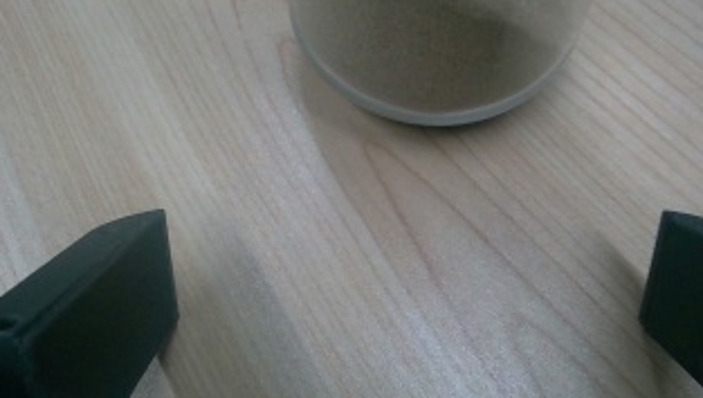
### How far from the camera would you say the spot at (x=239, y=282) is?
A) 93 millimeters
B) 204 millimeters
A

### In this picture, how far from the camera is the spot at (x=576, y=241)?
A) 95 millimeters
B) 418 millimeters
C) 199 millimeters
A

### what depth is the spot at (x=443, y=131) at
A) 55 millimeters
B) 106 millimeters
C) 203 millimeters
B

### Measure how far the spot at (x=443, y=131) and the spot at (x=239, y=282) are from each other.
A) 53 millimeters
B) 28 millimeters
A

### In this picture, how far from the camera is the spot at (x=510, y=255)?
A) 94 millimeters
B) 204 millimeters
A

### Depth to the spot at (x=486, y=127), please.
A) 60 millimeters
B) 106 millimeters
B

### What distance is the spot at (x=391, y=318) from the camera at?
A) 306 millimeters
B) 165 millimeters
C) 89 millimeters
C

